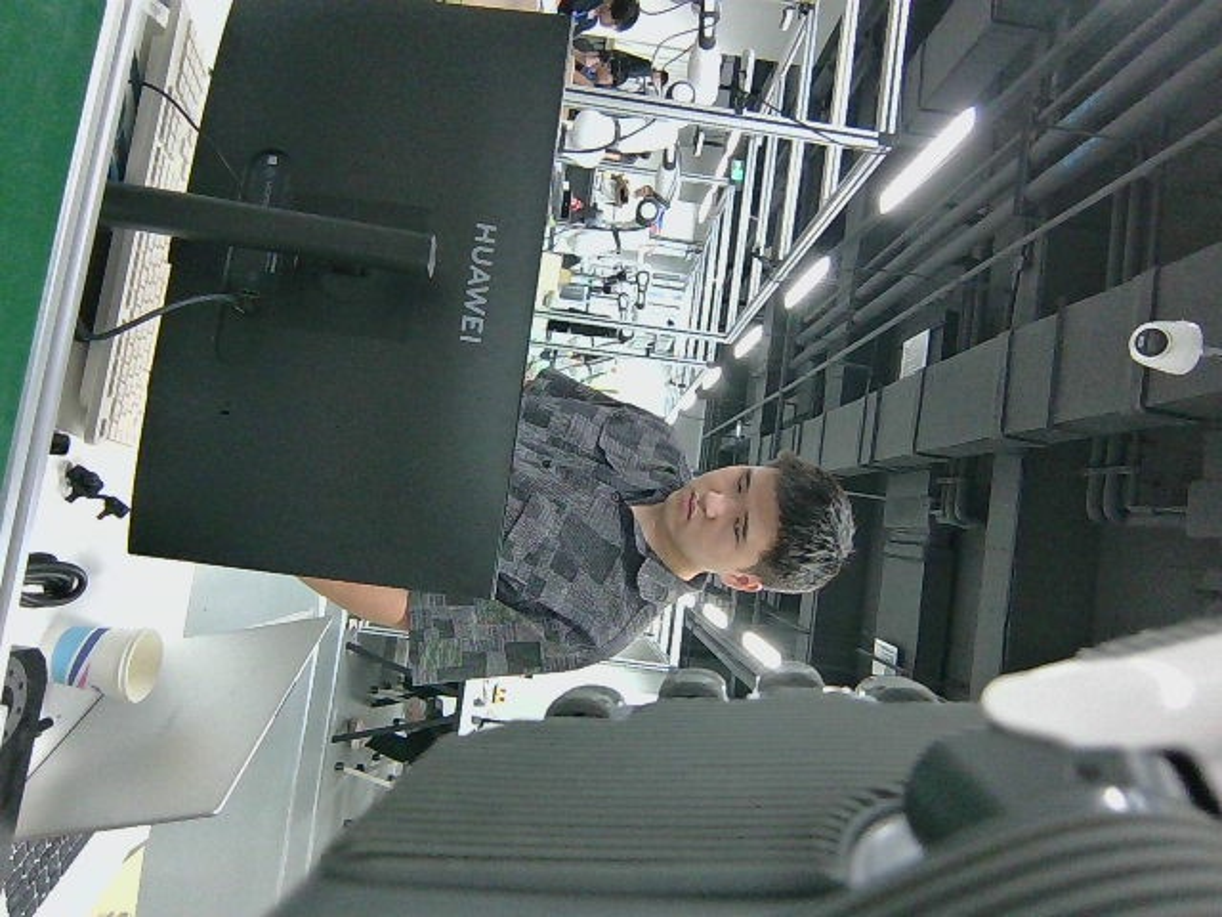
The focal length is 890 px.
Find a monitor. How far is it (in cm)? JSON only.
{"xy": [333, 419], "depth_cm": 76.7}
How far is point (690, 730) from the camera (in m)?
0.11
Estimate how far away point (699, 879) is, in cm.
8.4
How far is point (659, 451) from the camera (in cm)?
124.2
